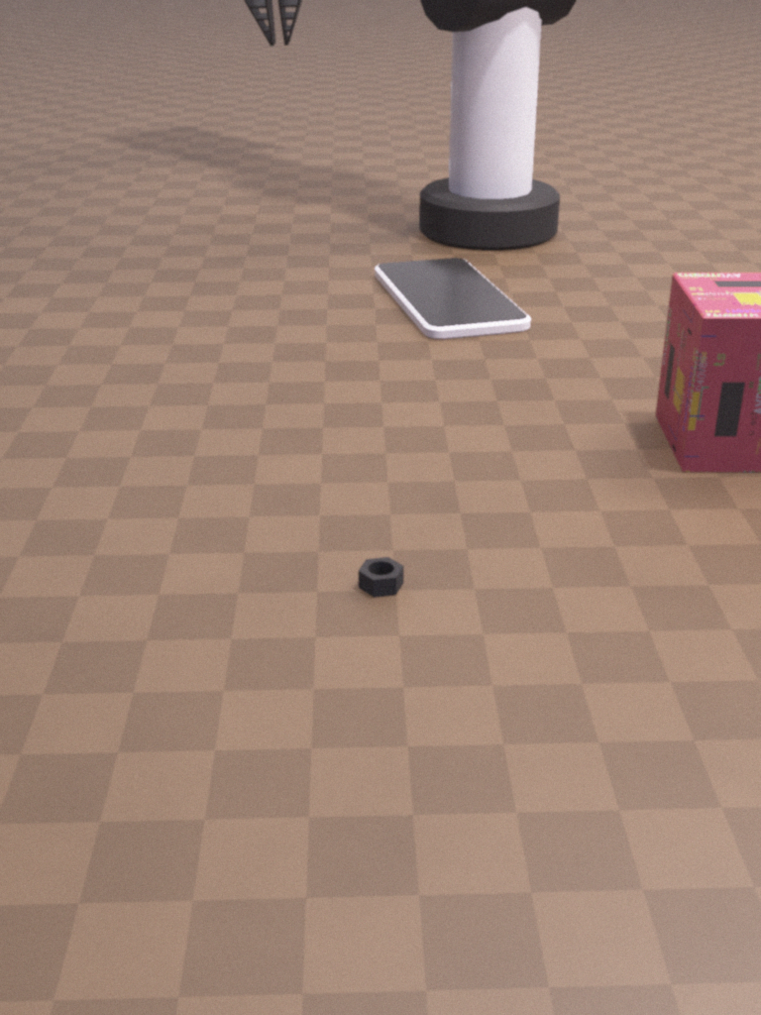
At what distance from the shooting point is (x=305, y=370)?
0.668 meters

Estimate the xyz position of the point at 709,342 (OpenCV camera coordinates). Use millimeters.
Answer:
(149, -75, 518)

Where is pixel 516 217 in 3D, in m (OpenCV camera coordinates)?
(0.103, -0.220, 0.870)

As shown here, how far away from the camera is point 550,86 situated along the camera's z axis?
1595 millimetres

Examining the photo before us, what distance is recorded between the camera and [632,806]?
0.352 metres

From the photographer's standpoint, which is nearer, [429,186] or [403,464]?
[403,464]

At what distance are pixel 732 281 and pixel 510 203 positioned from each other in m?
0.344

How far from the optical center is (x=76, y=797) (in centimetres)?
35.6

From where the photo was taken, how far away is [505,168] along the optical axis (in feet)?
2.868

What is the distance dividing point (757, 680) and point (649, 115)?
1142 mm

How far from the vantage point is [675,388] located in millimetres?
564

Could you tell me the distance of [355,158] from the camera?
3.882 feet

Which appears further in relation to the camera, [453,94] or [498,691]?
[453,94]

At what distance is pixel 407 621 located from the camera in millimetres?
440

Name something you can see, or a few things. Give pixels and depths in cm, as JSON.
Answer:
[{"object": "nut", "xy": [380, 577], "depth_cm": 45.2}]

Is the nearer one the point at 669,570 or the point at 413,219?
the point at 669,570

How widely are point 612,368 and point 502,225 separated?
245mm

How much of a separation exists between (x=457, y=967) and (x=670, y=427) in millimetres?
341
